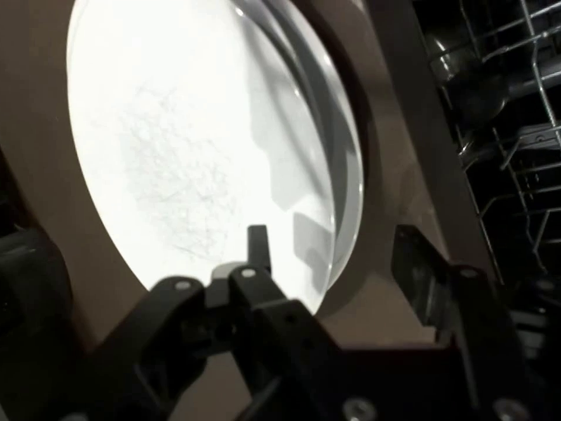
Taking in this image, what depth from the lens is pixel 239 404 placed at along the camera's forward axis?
0.408 m

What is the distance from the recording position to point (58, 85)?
0.344 m

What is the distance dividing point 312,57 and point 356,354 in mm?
125

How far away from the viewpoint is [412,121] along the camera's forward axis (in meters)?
0.182

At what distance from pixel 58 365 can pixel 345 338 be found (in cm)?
49.0

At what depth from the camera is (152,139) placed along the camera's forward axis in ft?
0.848

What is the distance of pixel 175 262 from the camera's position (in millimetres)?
283

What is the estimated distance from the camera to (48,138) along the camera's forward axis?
0.392 metres

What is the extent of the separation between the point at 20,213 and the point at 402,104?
1.635 ft

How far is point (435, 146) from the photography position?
0.194 meters

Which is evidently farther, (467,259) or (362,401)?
(467,259)

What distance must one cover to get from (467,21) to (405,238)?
1.221ft

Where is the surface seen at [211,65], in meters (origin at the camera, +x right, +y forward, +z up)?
(-0.033, 0.205, 0.070)

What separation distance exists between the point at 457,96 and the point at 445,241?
264 millimetres

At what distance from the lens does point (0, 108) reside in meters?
0.433

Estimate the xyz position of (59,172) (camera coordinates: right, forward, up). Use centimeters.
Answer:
(-21.4, 40.4, 3.7)

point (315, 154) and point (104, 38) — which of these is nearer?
point (315, 154)

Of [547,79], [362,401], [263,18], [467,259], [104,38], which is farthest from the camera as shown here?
[547,79]

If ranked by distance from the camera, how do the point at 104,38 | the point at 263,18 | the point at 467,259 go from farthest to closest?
the point at 104,38 > the point at 467,259 > the point at 263,18

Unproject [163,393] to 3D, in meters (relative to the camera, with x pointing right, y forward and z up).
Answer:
(-0.027, 0.098, -0.043)

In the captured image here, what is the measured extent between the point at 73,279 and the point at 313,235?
38.5cm

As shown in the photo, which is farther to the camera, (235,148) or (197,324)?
(235,148)

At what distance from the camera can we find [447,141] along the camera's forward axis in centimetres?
20.2
